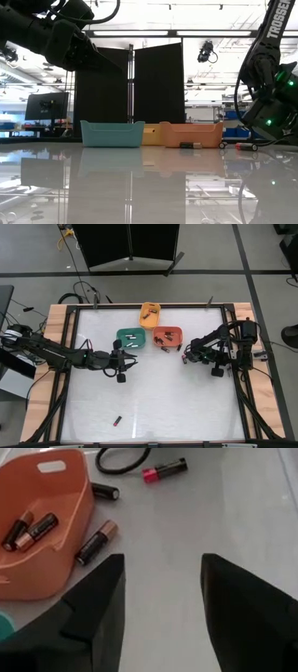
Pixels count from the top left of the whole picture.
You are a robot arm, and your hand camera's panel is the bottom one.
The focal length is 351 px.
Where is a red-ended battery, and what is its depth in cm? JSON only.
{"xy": [165, 471], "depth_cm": 38.1}
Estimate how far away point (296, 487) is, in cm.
32.2
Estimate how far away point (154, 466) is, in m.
0.408
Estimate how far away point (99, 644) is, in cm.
6.6
